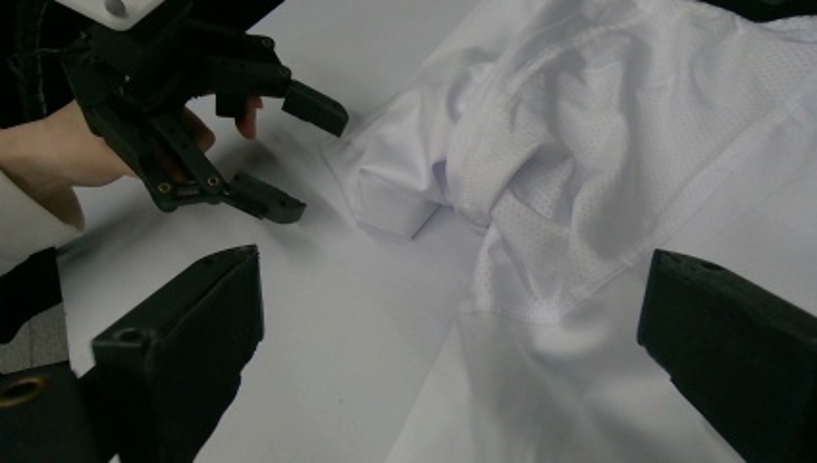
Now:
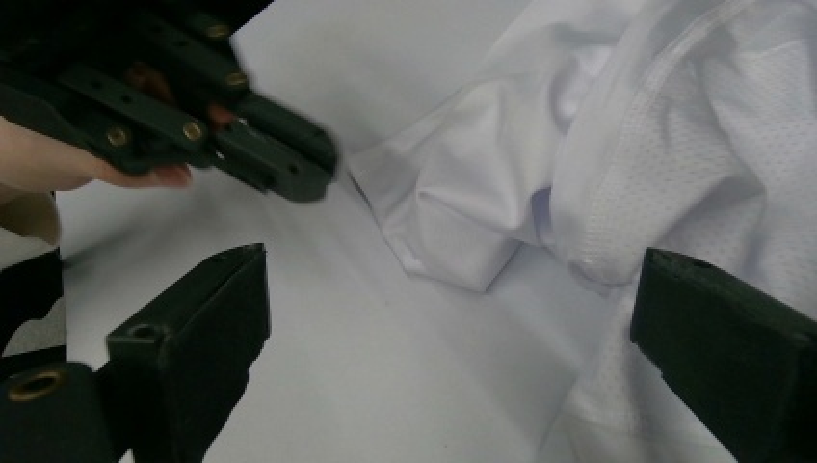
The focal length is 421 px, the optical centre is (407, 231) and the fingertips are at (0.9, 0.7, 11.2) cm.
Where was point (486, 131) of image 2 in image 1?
[410, 124]
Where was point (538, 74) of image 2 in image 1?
[446, 83]
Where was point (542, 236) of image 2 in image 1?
[445, 196]
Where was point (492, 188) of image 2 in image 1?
[411, 163]
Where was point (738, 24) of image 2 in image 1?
[588, 49]
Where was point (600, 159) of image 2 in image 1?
[474, 138]
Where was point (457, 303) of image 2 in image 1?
[391, 251]
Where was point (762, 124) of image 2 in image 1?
[589, 116]
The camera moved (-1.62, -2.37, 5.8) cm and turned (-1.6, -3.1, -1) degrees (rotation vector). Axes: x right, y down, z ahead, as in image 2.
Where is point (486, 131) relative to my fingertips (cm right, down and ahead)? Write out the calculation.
Match in image 1: (410, 124)
Lens distortion: small
With the camera's turn undone = (410, 124) rotated by (1.6, 3.1, 1) degrees = (435, 111)
Parallax in x = 435 - 486 = -51 px
Pixels from centre = 435 - 407 = 28 px
Depth = (focal length * move right - pixels from centre * move ahead) / parallax = (421 * (-1.62) - 28 * 5.8) / (-51) = (-682.02 - 162.4) / (-51) = -844.42 / (-51) = 16.6 cm
Right of the camera = (x - centre x) * depth / focal length = (486 - 407) * 16.6 / 421 = 3.1 cm
Down from the camera = (y - centre y) * depth / focal length = (131 - 231) * 16.6 / 421 = -3.9 cm
From the fingertips = (right, down, depth) - fingertips = (3.1, -3.9, 16.6) - (0.9, 0.7, 11.2) = (2.2, -4.6, 5.4) cm
If I closed now, would that point be between the fingertips? no
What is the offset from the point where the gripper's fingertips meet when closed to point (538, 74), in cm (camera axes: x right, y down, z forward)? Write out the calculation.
Match in image 1: (446, 83)
Lens distortion: small
With the camera's turn undone = (446, 83) rotated by (1.6, 3.1, 1) degrees = (472, 70)
Parallax in x = 472 - 538 = -66 px
Pixels from centre = 472 - 407 = 65 px
Depth = (focal length * move right - pixels from centre * move ahead) / parallax = (421 * (-1.62) - 65 * 5.8) / (-66) = (-682.02 - 377) / (-66) = -1059.02 / (-66) = 16.0 cm
Right of the camera = (x - centre x) * depth / focal length = (538 - 407) * 16.0 / 421 = 5.0 cm
Down from the camera = (y - centre y) * depth / focal length = (74 - 231) * 16.0 / 421 = -6.0 cm
From the fingertips = (right, down, depth) - fingertips = (5.0, -6.0, 16.0) - (0.9, 0.7, 11.2) = (4.1, -6.7, 4.8) cm
If I closed now, would that point be between the fingertips? no
